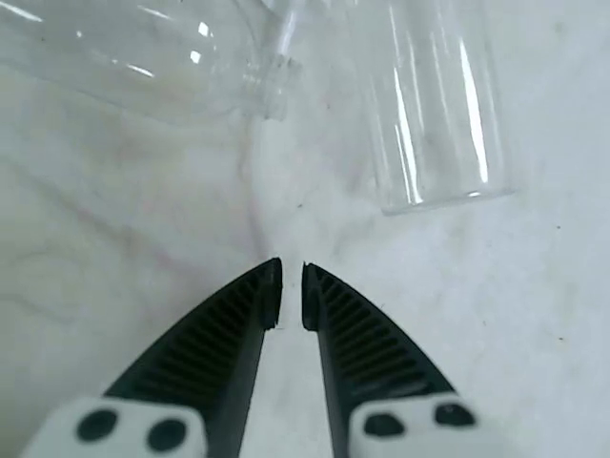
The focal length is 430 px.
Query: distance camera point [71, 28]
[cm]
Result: 15.6 centimeters
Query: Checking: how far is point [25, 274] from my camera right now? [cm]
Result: 15.4 centimeters
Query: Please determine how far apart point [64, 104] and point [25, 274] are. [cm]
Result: 6.3 centimeters
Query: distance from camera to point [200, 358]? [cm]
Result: 9.5 centimeters
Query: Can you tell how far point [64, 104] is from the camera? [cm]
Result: 15.8 centimeters
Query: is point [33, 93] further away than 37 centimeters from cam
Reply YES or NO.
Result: NO
